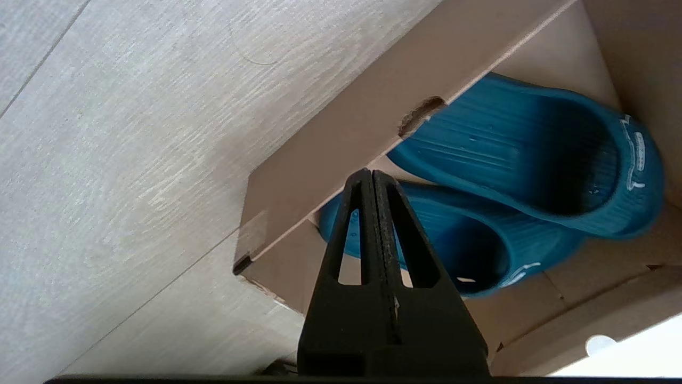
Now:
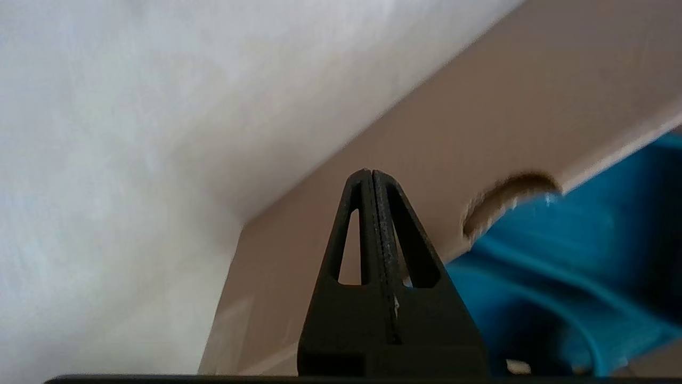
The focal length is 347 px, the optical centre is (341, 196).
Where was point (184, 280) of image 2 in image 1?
[228, 264]
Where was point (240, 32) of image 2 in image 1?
[267, 81]
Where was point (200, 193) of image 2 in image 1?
[240, 195]
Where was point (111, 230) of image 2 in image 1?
[173, 229]
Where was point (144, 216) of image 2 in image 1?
[198, 217]
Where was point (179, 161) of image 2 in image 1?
[225, 173]
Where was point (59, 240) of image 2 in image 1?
[134, 240]
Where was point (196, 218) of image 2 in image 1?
[237, 215]
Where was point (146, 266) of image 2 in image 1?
[199, 256]
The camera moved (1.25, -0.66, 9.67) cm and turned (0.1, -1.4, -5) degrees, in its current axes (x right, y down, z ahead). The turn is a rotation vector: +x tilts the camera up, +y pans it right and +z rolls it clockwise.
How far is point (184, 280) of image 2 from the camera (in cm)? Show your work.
Match in image 1: (228, 264)
Lens distortion: small
With the camera's turn undone = (228, 264) rotated by (-0.1, 1.4, 5) degrees = (232, 254)
Shift in x = 232 − 184 = 48 px
Pixels from centre = 232 − 341 = -109 px
Depth = (focal length × move right − pixels from centre × move ahead) / shift = (347 × 1.25 − (-109) × 9.67) / 48 = (433.75 − (-1054.03)) / 48 = 1487.78 / 48 = 31.0 cm
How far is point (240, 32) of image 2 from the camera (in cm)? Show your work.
Match in image 1: (267, 81)
Lens distortion: small
With the camera's turn undone = (267, 81) rotated by (-0.1, 1.4, 5) degrees = (286, 77)
Shift in x = 286 − 240 = 46 px
Pixels from centre = 286 − 341 = -55 px
Depth = (focal length × move right − pixels from centre × move ahead) / shift = (347 × 1.25 − (-55) × 9.67) / 46 = (433.75 − (-531.85)) / 46 = 965.6 / 46 = 21.0 cm
